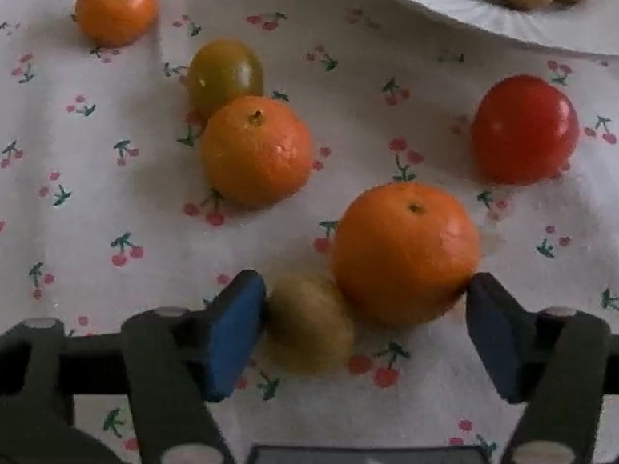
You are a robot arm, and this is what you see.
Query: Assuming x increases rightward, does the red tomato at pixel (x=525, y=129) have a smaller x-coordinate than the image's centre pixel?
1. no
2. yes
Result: 1.
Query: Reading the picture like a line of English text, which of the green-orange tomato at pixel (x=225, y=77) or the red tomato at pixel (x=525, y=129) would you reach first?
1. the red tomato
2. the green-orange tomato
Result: 2.
